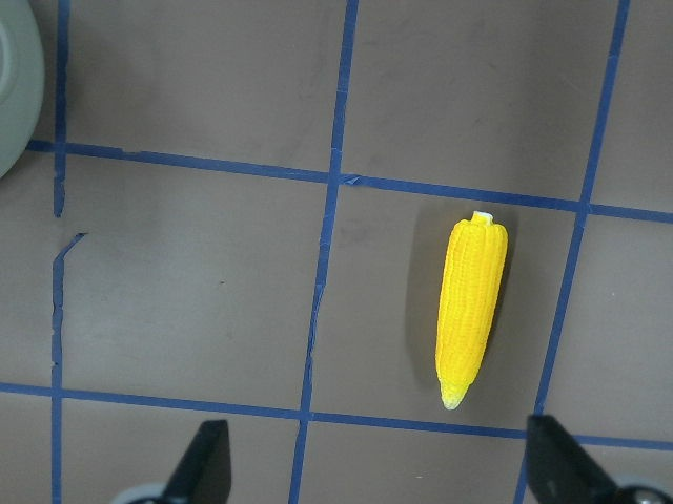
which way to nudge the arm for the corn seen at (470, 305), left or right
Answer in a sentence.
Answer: Horizontally, the corn seen at (470, 305) is offset from the gripper to the right.
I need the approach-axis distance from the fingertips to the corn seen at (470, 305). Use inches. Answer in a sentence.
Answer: To be level with the corn seen at (470, 305), the gripper must still advance 10.6 in.
